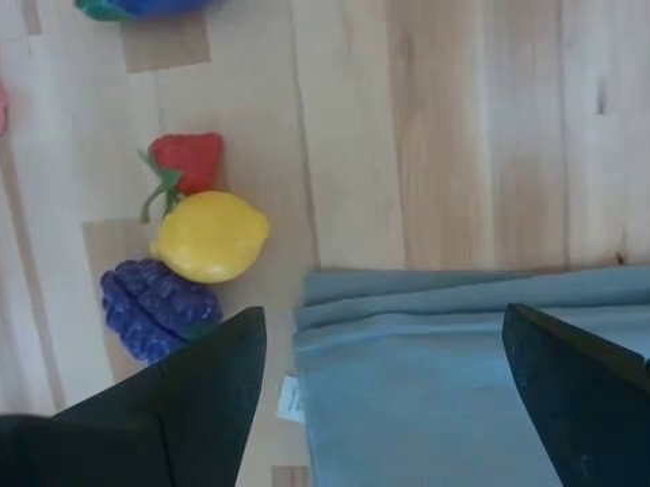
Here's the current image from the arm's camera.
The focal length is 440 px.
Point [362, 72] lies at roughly twenty-one centimetres from the camera.
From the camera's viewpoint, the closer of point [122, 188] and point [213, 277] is point [213, 277].
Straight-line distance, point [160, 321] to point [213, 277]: three centimetres.
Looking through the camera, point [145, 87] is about twenty-three centimetres away.
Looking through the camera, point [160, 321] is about twenty centimetres away.
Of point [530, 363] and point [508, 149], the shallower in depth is point [530, 363].
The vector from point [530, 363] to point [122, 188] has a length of twenty-two centimetres.
